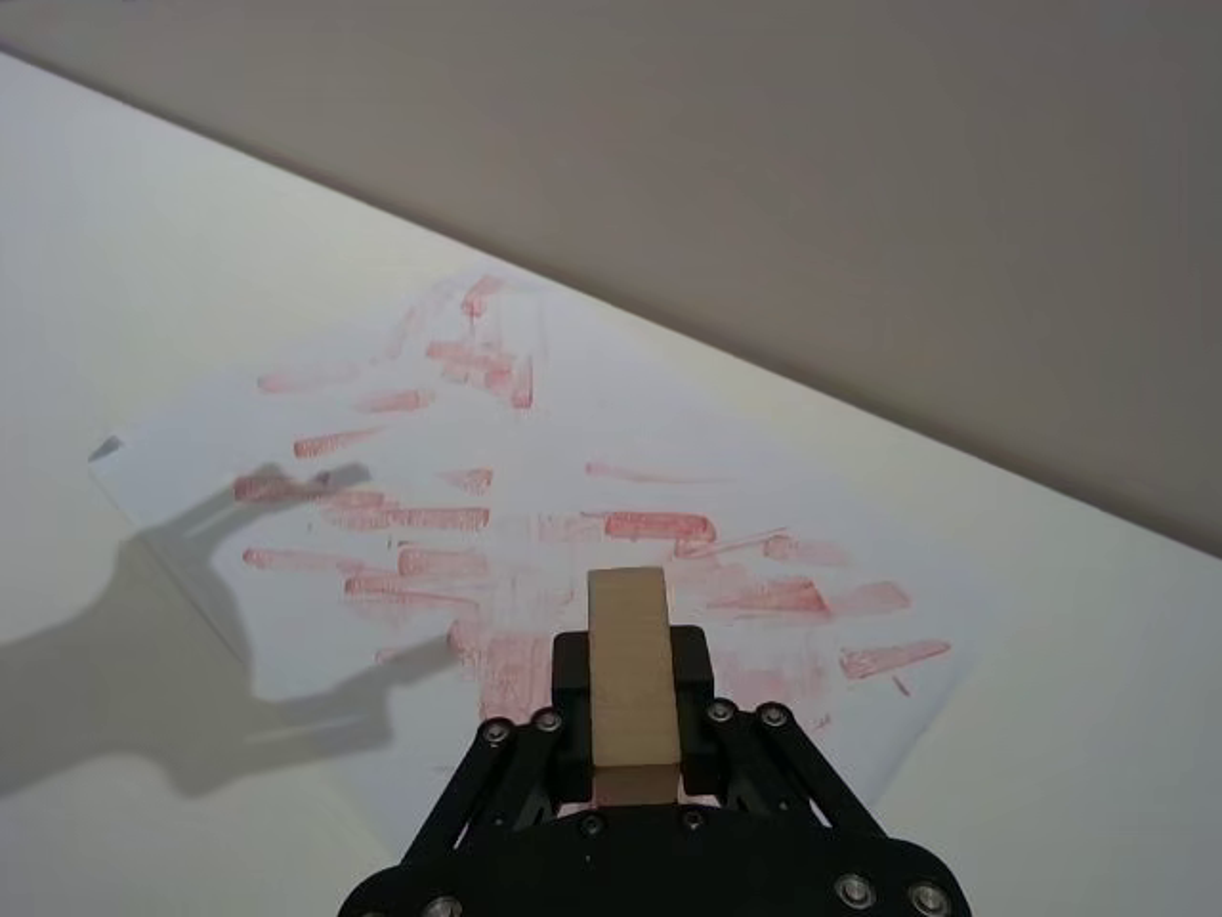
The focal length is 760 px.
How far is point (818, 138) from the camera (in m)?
0.296
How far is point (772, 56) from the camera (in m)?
0.284
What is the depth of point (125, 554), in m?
0.263
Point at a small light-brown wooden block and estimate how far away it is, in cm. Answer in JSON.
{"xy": [634, 717], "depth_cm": 14.5}
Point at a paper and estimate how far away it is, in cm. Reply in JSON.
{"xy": [524, 453], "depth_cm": 31.0}
